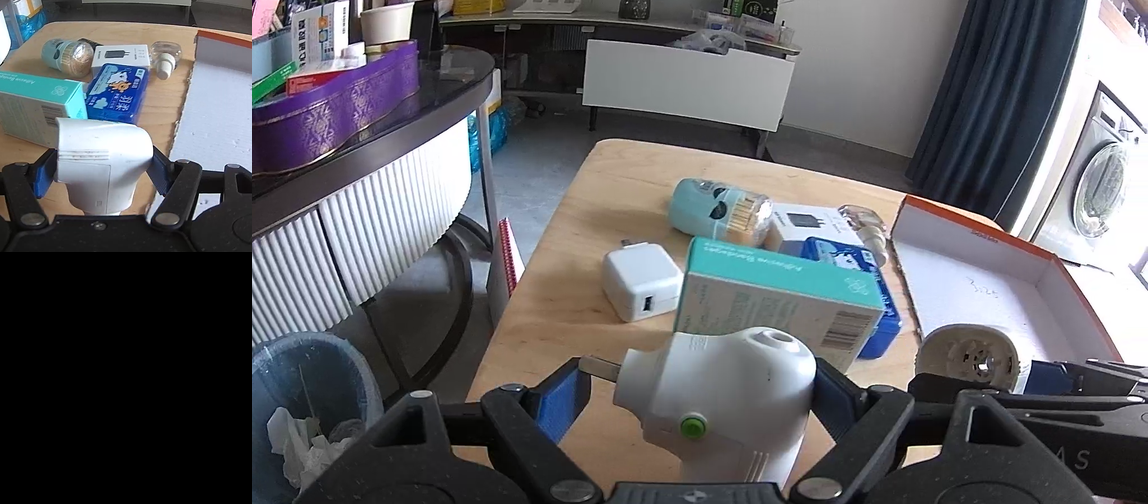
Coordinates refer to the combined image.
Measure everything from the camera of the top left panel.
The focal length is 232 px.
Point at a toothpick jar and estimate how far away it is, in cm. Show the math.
Location: (69, 58)
Opposite edges: (62, 72), (70, 40)
Size in pixels = √((70 - 62)² + (72 - 40)²) = 33 px
Actual size ≈ 4.4 cm
Distance from the camera = focal length · actual size / size in pixels = 232 · 4.4 / 33 = 30.9 cm
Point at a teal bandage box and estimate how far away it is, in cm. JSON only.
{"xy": [33, 103], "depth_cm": 18.4}
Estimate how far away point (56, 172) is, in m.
0.107
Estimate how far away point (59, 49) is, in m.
0.302
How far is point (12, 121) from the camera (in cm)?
21.8
